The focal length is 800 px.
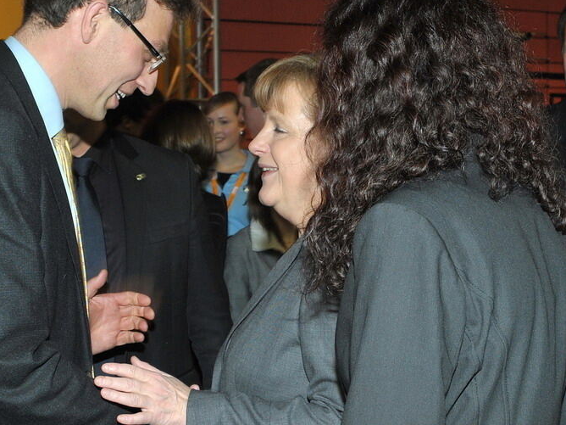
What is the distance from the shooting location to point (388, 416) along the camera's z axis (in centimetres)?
108

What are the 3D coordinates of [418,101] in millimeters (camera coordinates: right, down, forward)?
(199, -164, 1167)

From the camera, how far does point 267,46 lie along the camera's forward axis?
8.38 meters

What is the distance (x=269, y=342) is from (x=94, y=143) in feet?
3.58

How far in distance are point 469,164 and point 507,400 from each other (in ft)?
1.16

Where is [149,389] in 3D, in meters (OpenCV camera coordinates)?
(-0.25, 0.33, 1.52)

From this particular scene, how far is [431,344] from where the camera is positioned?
107 cm

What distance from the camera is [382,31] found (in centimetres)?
120

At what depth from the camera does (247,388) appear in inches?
59.8

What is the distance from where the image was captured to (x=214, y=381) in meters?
1.64

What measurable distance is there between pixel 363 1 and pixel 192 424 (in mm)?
789

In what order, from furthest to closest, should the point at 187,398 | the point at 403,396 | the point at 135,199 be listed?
1. the point at 135,199
2. the point at 187,398
3. the point at 403,396

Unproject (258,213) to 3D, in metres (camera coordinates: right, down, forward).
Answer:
(-0.09, 0.00, 2.94)

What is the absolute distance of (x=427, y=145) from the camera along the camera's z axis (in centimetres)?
116

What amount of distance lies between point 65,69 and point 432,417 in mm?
1056

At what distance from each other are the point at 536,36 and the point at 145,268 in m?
8.16

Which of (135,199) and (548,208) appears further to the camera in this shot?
(135,199)

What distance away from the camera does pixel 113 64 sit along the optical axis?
1746 mm

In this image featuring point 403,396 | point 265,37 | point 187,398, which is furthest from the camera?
point 265,37

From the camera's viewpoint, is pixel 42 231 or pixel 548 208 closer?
pixel 548 208

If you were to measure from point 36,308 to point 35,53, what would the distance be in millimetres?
539

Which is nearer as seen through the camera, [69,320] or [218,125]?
[69,320]

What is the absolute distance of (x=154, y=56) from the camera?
1843 mm
